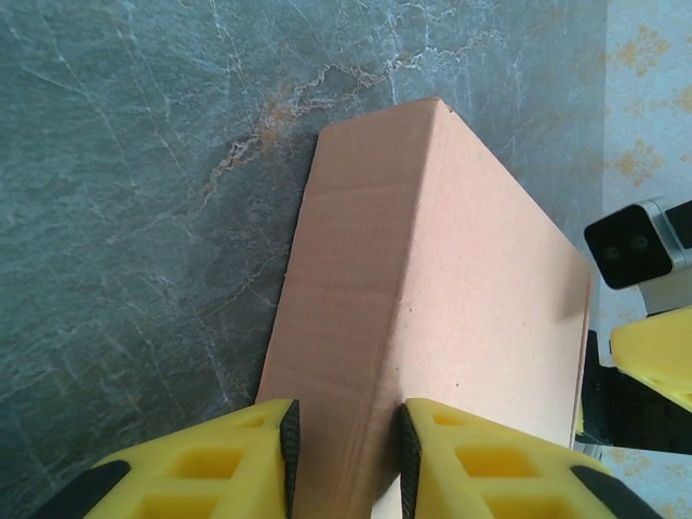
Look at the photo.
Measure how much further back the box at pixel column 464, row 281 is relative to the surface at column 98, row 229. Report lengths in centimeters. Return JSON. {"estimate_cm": 3.1}
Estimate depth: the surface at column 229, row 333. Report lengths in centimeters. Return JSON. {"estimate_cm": 10.5}
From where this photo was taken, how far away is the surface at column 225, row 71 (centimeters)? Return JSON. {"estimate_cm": 10.0}
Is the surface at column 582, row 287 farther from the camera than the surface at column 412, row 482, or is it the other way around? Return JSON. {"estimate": "surface at column 582, row 287"}
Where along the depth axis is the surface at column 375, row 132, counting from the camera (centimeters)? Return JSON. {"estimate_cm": 10.8}
